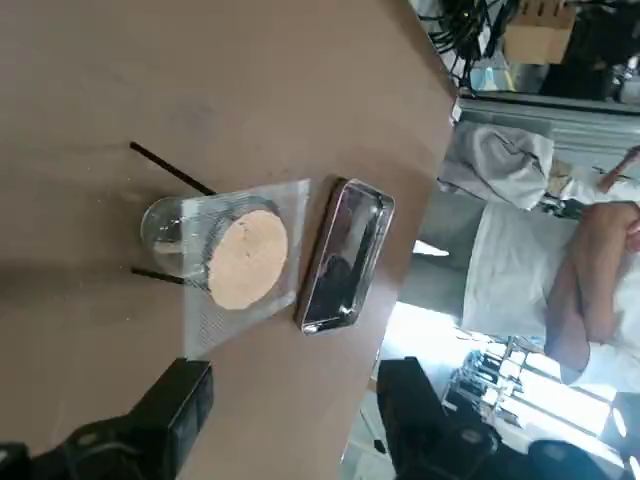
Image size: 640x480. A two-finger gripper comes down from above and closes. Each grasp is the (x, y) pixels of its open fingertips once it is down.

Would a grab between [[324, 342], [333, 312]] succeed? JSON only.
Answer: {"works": true}

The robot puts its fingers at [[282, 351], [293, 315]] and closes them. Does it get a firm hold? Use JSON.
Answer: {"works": false, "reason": "finger_hits_object"}

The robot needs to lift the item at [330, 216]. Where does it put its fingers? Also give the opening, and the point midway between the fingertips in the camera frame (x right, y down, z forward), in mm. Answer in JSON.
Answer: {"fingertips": [[323, 337], [331, 317]], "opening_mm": 39, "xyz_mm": [8, 152, 709]}

